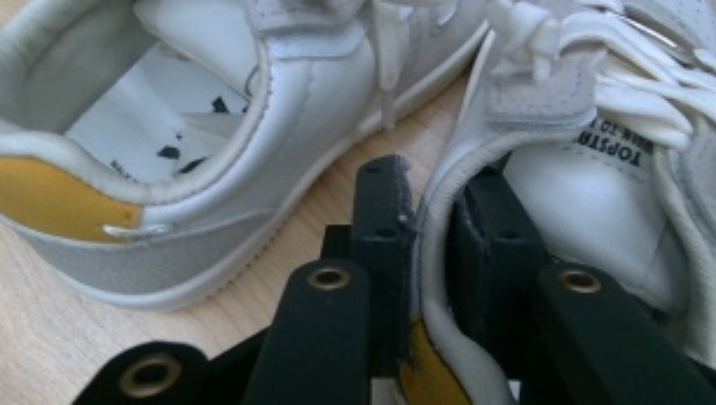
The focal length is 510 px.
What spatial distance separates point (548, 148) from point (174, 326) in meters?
0.106

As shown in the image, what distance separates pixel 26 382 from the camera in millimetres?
136

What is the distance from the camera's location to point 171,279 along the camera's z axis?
11.3 cm

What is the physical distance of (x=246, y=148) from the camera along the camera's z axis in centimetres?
9.4

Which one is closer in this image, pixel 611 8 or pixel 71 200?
pixel 71 200

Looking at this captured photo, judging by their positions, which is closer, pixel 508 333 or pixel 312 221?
pixel 508 333

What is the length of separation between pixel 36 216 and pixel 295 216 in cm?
7.2

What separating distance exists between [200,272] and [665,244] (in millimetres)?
96

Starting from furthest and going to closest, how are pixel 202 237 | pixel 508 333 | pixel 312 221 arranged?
1. pixel 312 221
2. pixel 202 237
3. pixel 508 333

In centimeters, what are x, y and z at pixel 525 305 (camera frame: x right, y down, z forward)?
(2.6, 1.6, 7.9)

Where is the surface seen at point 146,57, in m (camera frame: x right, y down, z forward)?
(-0.055, -0.038, 0.134)

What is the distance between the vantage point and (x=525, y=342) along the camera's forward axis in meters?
0.080

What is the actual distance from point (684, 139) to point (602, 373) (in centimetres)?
5.8

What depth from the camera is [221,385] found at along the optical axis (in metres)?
0.064

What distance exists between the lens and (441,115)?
0.158 metres

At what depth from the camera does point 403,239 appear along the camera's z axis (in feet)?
0.271

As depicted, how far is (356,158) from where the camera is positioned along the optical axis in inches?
6.07
